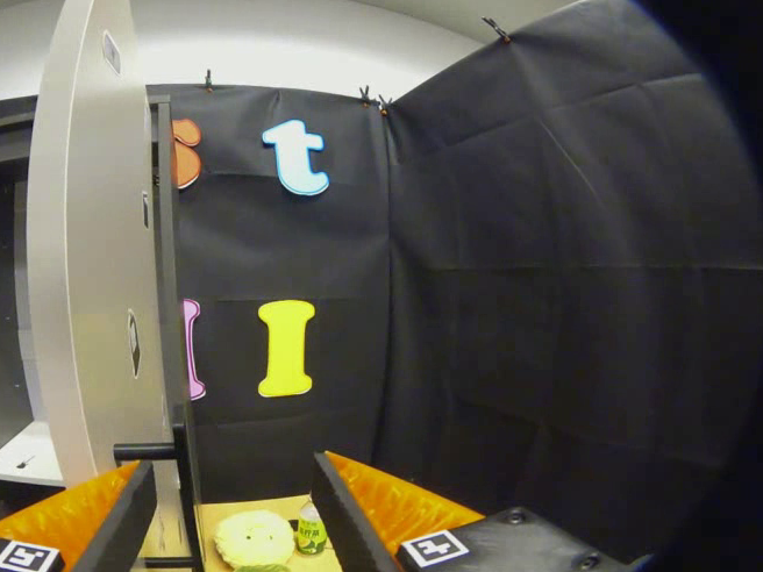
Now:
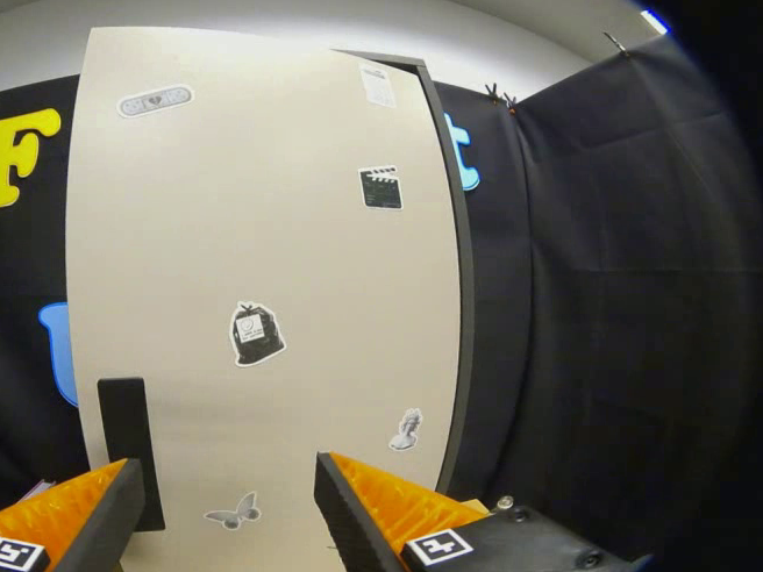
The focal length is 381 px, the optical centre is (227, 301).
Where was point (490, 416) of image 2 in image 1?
[350, 410]
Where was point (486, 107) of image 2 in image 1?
[354, 110]
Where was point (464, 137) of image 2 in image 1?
[317, 143]
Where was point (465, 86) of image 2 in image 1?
[331, 91]
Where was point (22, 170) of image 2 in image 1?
out of view
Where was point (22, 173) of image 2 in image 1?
out of view
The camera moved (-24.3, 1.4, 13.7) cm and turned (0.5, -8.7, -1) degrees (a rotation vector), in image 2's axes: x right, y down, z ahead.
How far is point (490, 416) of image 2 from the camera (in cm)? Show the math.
In image 1: (350, 410)
Lens distortion: too large to triangulate
Depth ~ 89.1 cm
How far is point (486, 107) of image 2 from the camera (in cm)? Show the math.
In image 1: (354, 110)
Lens distortion: too large to triangulate
Depth ~ 85.7 cm
